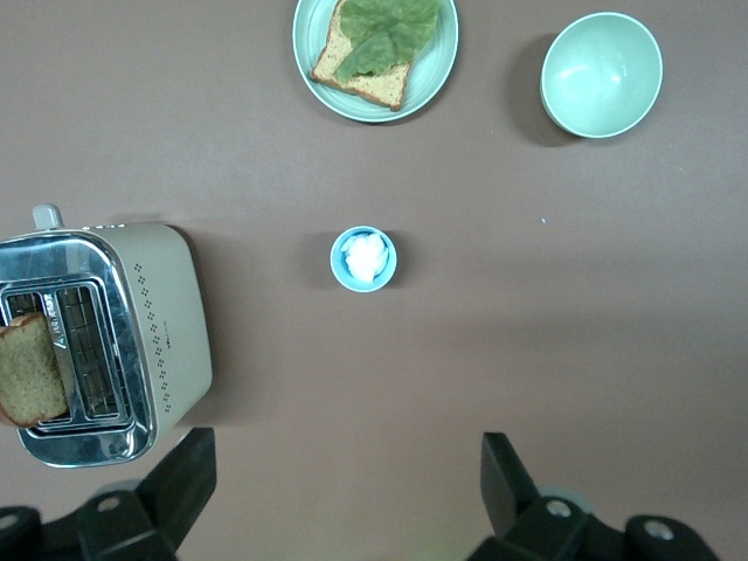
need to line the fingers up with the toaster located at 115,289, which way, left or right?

Left, as far as I can tell.

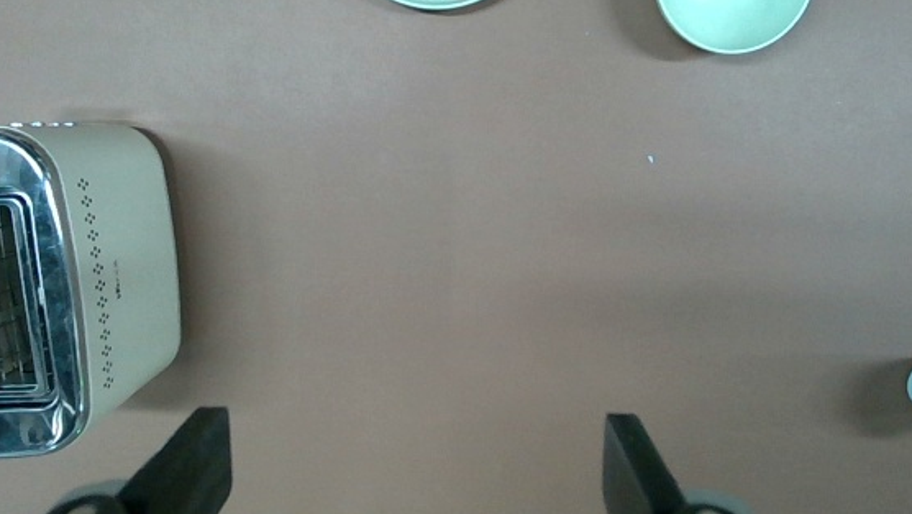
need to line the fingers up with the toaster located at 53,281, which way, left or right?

Left, as far as I can tell.

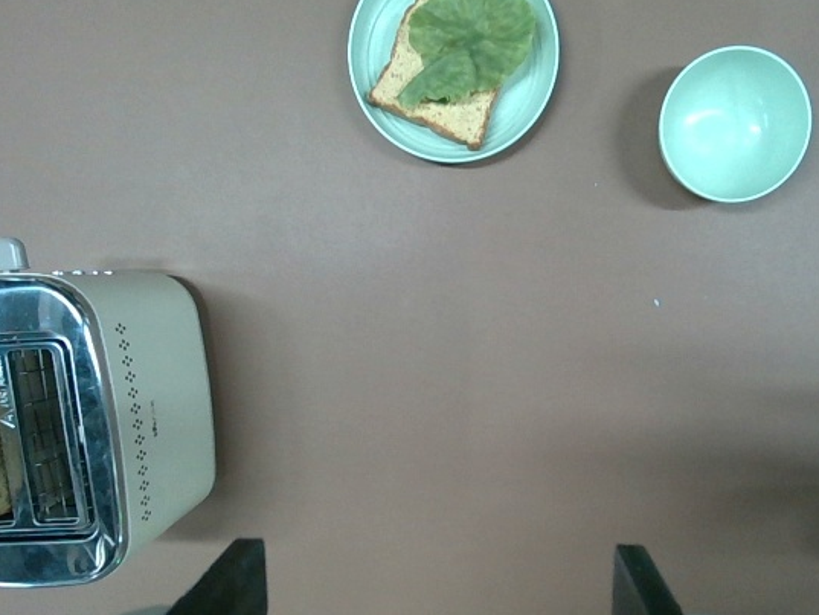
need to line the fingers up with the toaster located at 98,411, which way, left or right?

Left, as far as I can tell.

